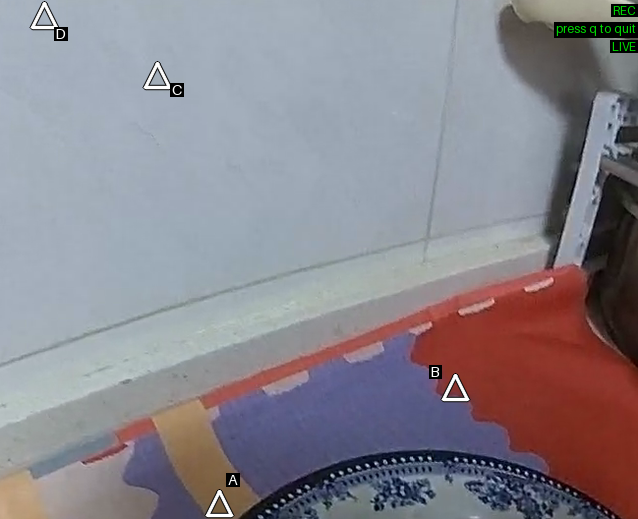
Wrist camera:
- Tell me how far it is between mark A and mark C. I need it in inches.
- 7.2 inches.
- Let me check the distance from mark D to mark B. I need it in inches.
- 10.9 inches.
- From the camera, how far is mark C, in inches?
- 9.0 inches.
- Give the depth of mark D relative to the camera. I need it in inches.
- 7.5 inches.
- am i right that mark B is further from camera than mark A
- Yes.
